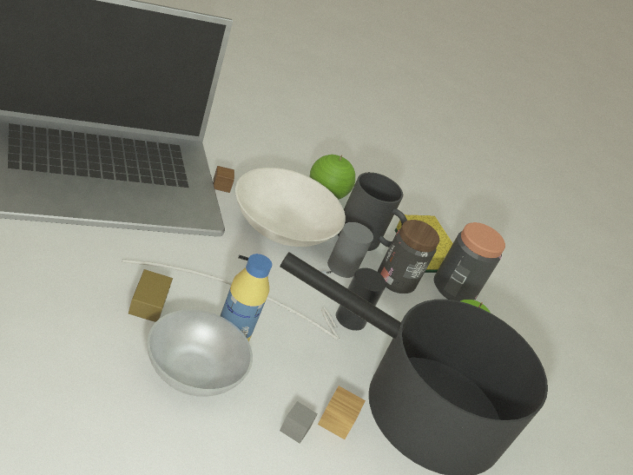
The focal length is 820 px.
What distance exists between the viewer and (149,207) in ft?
3.94

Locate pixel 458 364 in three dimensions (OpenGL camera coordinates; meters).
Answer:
(0.199, -0.179, -1.154)

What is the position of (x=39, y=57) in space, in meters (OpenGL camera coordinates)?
(-0.411, 0.266, -1.217)

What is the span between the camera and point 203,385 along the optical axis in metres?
0.99

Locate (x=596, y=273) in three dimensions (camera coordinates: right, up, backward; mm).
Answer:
(511, -65, -1495)

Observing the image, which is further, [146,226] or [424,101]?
[424,101]

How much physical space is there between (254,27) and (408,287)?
2.719ft

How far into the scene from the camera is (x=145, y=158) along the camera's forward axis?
4.217 ft

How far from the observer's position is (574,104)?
208.3 cm

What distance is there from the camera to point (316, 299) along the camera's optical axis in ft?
3.88

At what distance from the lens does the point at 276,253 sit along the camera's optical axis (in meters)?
1.23

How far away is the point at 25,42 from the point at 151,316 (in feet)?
1.54

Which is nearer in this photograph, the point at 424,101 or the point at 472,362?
the point at 472,362

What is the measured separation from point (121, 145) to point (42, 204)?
7.97 inches

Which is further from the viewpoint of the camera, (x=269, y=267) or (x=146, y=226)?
(x=146, y=226)

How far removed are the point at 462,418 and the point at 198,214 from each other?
0.51 m

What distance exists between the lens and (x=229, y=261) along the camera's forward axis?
118.4 centimetres

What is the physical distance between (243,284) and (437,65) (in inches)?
45.40

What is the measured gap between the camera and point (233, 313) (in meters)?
1.02

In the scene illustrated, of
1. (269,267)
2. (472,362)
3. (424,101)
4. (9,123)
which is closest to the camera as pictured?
(269,267)

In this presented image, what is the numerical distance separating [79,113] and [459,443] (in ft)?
2.50

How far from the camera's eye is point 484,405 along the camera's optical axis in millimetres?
1123

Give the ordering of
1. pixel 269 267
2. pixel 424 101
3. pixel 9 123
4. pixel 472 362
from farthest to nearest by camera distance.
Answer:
pixel 424 101 → pixel 9 123 → pixel 472 362 → pixel 269 267
